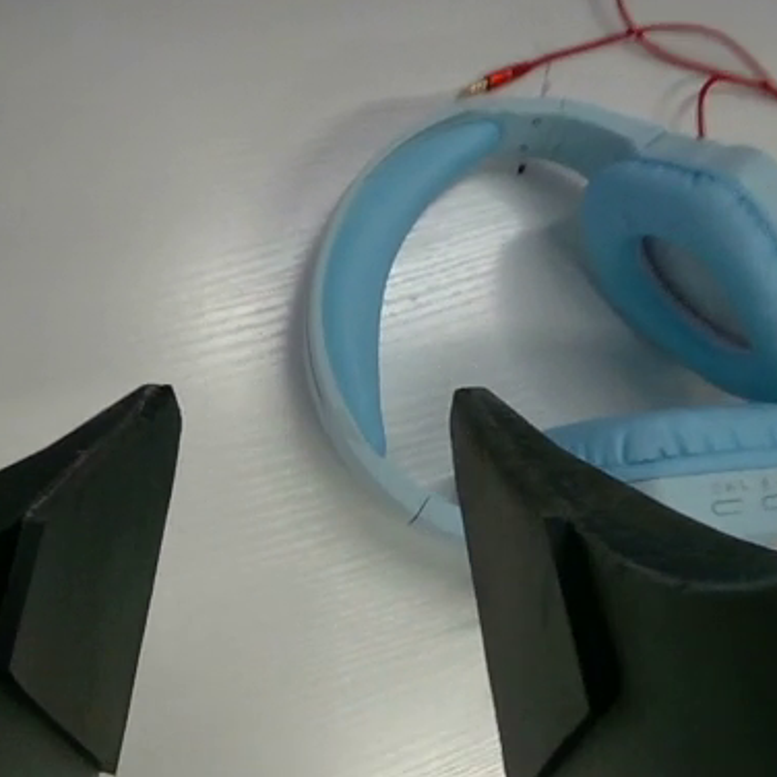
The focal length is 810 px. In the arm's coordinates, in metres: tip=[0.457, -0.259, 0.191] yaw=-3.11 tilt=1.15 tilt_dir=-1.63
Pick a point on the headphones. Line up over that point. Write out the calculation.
Headphones: pixel (693, 224)
Spot straight below the gripper: (246, 465)
Gap right in the picture: about 0.145 m
Gap up in the picture: about 0.076 m
Picture right, in the arm's axes = (cos(yaw), sin(yaw)) = (cos(-3.11), sin(-3.11)) = (-1.000, -0.032)
Picture up, in the arm's axes = (-sin(yaw), cos(yaw)) = (0.032, -1.000)
Move = gap right * picture right + gap up * picture up = 0.145 * (-1.000, -0.032) + 0.076 * (0.032, -1.000) = (-0.143, -0.081) m
Goal = tip + move = (0.457, -0.259) + (-0.143, -0.081) = (0.314, -0.340) m
Length of the move = sqrt((-0.143)^2 + (-0.081)^2) = 0.164 m
Lined up before the move (within 0.02 m)? 0.164 >= 0.02, so no
